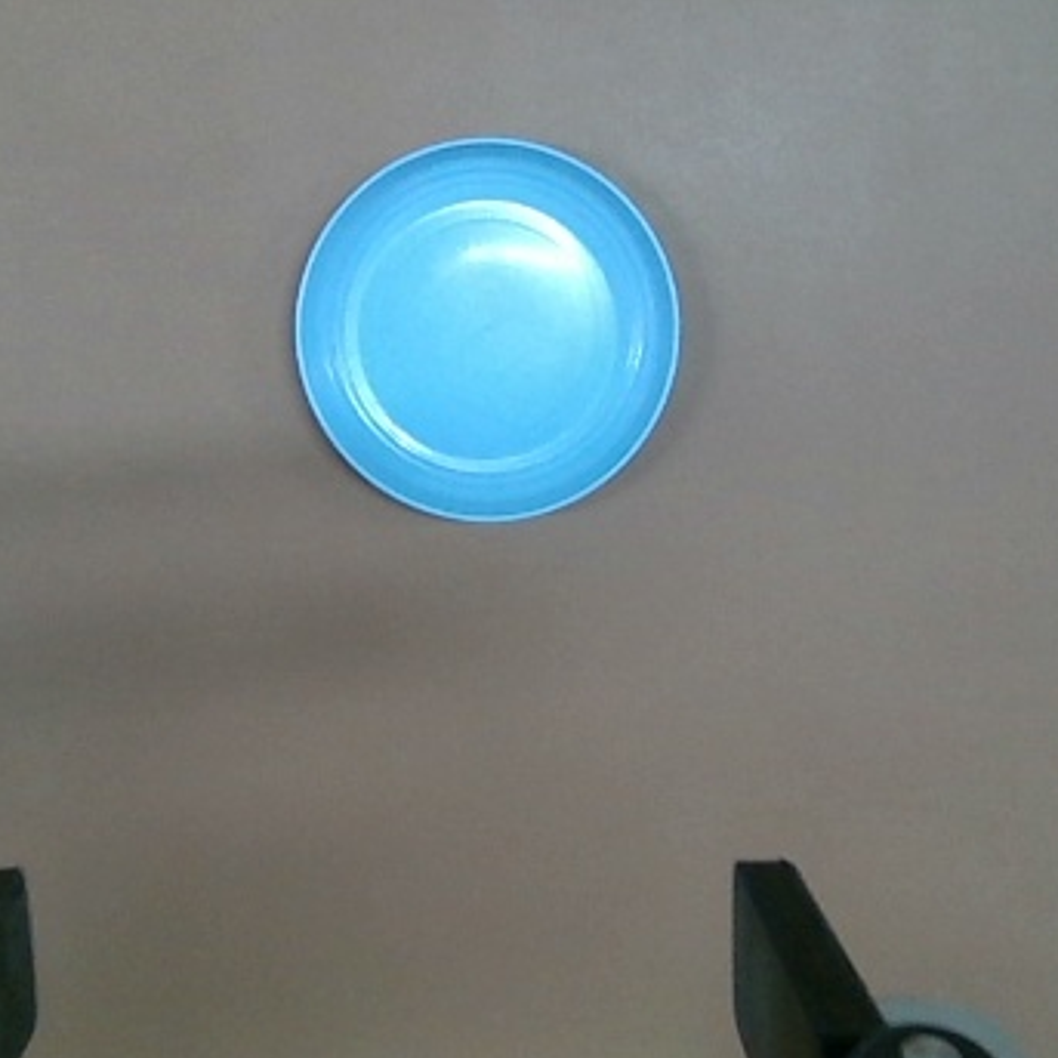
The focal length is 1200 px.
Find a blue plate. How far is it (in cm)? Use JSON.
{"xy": [488, 319], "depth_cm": 63.1}
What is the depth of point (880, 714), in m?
0.662
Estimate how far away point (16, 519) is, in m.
0.663
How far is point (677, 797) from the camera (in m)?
0.673
